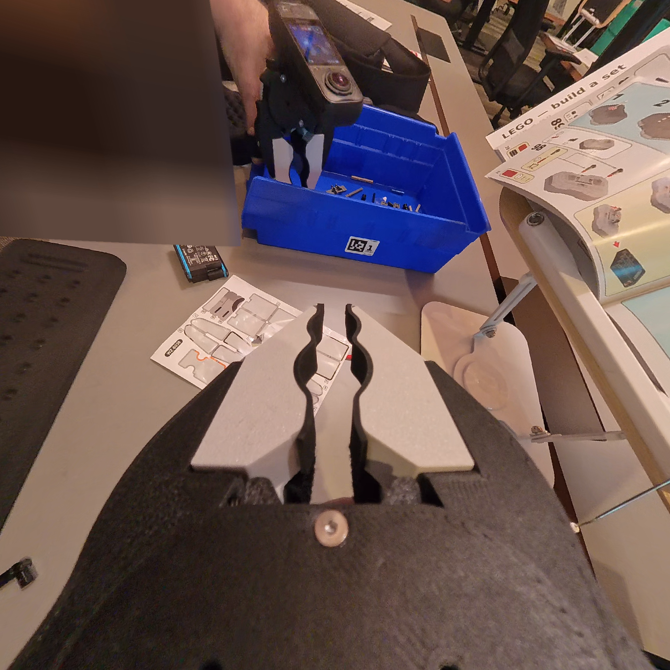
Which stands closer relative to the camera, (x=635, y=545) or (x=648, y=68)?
(x=648, y=68)

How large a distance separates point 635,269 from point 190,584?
27.2 cm

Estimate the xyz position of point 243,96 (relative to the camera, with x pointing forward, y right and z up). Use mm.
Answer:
(292, -95, 248)

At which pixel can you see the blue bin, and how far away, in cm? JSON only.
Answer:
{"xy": [362, 232], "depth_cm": 34.9}

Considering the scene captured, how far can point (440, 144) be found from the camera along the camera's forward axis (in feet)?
1.463

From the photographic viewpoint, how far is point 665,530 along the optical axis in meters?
0.331

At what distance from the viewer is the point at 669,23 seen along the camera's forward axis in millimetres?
1918

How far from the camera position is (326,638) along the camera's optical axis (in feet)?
0.126

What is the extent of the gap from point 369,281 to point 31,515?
38.6 centimetres

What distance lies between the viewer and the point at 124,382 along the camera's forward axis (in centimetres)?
25.9

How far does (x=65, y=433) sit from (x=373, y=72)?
0.807 meters

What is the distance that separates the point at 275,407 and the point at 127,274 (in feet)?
1.059

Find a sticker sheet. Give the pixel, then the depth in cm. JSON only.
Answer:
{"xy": [217, 333], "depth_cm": 30.2}

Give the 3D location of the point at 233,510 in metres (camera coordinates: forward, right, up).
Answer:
(0.052, -0.019, -0.032)

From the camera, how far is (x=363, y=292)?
0.379 metres

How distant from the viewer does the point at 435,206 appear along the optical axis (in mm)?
455

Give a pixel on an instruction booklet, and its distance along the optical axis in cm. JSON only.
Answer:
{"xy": [598, 163], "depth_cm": 20.1}

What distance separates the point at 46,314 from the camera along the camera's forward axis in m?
0.251

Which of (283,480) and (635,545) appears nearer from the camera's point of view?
(283,480)
